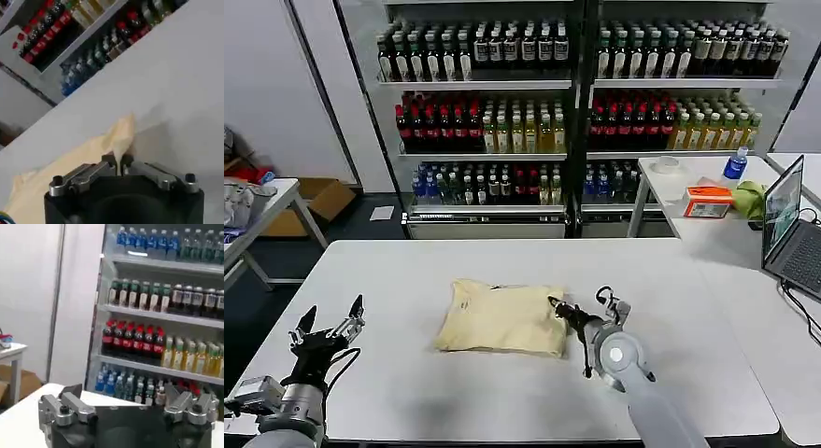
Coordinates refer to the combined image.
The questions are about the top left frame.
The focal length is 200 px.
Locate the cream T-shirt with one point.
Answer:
[98, 151]

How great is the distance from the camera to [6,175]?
486 mm

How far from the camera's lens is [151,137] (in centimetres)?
22.8

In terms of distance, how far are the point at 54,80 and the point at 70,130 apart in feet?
3.86

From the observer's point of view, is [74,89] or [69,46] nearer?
[69,46]

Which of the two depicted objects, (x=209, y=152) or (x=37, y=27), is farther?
(x=37, y=27)

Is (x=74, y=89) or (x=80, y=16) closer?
(x=80, y=16)

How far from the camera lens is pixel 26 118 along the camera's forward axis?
8.229 feet

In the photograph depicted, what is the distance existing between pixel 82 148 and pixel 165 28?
0.809 ft

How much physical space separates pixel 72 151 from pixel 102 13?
37.94 inches

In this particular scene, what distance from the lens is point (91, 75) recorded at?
1319 millimetres

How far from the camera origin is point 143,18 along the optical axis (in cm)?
111.2

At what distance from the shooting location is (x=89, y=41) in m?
1.37

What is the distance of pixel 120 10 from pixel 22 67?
701mm

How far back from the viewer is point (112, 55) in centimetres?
119.9

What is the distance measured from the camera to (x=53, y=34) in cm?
116.6

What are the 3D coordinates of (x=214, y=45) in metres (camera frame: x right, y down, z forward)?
(0.124, -0.080, 0.243)

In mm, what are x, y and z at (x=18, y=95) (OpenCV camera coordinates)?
(-1055, -181, 2274)
